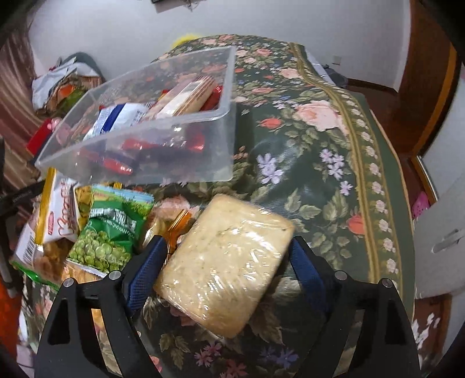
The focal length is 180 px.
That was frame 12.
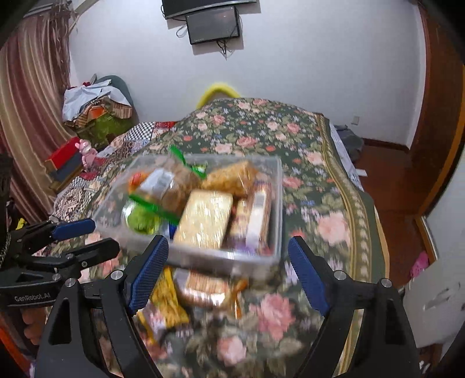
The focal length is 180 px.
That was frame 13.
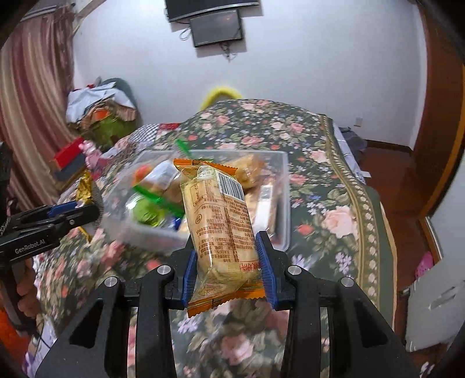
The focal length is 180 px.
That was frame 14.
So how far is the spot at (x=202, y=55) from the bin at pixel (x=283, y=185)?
1494 mm
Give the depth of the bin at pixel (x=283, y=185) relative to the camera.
211 mm
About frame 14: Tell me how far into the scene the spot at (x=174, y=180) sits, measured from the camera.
207 mm
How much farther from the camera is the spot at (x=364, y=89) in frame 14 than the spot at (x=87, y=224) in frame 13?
884 mm
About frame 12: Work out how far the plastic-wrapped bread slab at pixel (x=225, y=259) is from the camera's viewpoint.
92 mm
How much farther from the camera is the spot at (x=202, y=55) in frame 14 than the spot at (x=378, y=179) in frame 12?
1032 mm
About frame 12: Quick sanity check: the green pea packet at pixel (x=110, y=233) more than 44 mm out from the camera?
yes
